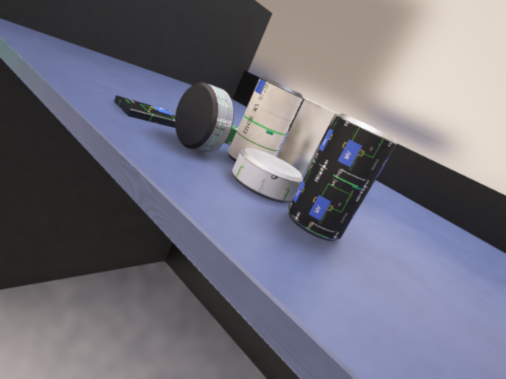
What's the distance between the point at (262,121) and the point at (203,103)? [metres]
0.085
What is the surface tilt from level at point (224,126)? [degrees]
82
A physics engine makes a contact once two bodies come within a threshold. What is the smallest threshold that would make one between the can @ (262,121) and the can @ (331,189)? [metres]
0.103
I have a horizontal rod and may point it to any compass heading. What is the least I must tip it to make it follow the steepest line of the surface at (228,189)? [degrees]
0
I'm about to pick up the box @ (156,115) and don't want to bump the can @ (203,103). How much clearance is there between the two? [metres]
0.038
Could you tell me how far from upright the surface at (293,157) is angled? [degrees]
0
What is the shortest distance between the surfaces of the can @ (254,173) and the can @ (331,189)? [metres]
0.012
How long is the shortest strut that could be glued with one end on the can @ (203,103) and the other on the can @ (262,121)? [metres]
0.039
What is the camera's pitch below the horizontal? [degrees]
17
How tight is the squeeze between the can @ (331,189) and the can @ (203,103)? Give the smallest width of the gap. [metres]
0.115
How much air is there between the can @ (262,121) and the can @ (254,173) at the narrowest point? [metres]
0.012
